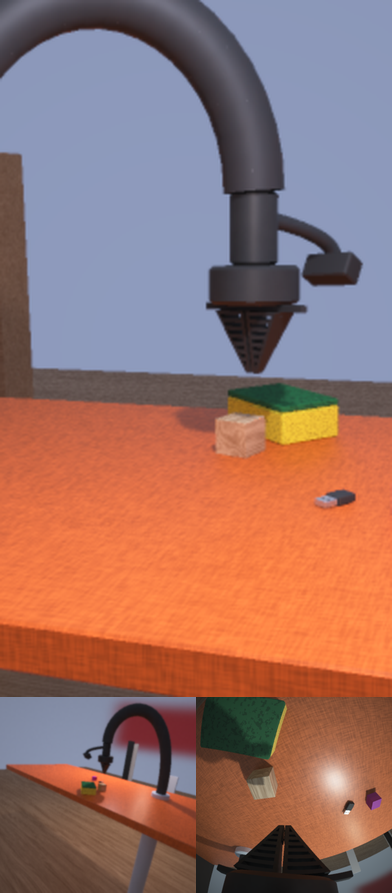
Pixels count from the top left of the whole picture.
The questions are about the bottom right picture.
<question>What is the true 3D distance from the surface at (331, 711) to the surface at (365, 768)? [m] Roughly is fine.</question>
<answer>About 0.11 m</answer>
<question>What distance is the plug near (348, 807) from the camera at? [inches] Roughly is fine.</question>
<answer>About 8 in</answer>
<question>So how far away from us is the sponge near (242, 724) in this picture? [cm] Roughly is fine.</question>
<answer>About 8 cm</answer>
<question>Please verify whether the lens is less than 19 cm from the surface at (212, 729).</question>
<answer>Yep</answer>
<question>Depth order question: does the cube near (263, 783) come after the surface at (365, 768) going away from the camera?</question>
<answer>Nope</answer>
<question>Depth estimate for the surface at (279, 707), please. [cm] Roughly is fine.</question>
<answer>About 8 cm</answer>
